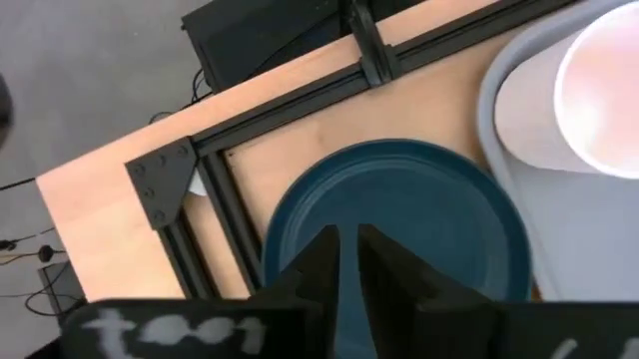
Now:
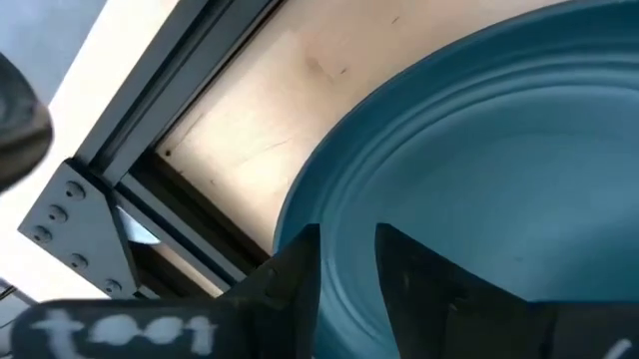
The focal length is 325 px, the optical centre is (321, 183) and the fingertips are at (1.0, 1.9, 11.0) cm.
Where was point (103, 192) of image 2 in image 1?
[196, 157]
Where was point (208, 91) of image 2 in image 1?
[266, 133]
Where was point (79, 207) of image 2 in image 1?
[177, 161]
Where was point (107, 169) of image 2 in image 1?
[204, 147]
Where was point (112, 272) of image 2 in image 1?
[164, 207]
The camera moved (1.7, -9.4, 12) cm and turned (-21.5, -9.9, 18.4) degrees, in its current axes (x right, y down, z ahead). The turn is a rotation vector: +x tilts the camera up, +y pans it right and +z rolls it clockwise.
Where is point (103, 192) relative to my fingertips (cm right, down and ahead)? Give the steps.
Match in image 1: (196, 157)
Lens distortion: small
With the camera's turn undone = (196, 157) rotated by (21.5, 9.9, -18.4) degrees = (228, 66)
Shift in y = 66 - 192 = -126 px
Pixels from centre = 66 - 183 = -117 px
Depth = (focal length * move down - pixels from centre * move ahead) / shift = (325 * (-9.4) - (-117) * 12) / (-126) = (-3055 - (-1404)) / (-126) = -1651 / (-126) = 13.1 cm
Right of the camera = (x - centre x) * depth / focal length = (103 - 321) * 13.1 / 325 = -8.8 cm
Down from the camera = (y - centre y) * depth / focal length = (192 - 183) * 13.1 / 325 = 0.4 cm
Offset = (right, down, depth) - fingertips = (-8.8, 0.4, 13.1) - (1.0, 1.9, 11.0) = (-9.8, -1.5, 2.1) cm
Is that point where the fingertips would close? no
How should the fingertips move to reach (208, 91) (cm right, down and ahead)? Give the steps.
Match in image 1: (266, 133)
Lens distortion: small
With the camera's turn undone = (266, 133) rotated by (21.5, 9.9, -18.4) degrees = (284, 12)
Shift in y = 12 - 91 = -79 px
Pixels from centre = 12 - 183 = -171 px
Depth = (focal length * move down - pixels from centre * move ahead) / shift = (325 * (-9.4) - (-171) * 12) / (-79) = (-3055 - (-2052)) / (-79) = -1003 / (-79) = 12.7 cm
Right of the camera = (x - centre x) * depth / focal length = (208 - 321) * 12.7 / 325 = -4.4 cm
Down from the camera = (y - centre y) * depth / focal length = (91 - 183) * 12.7 / 325 = -3.6 cm
Offset = (right, down, depth) - fingertips = (-4.4, -3.6, 12.7) - (1.0, 1.9, 11.0) = (-5.4, -5.5, 1.7) cm
Is that point where the fingertips would close? no
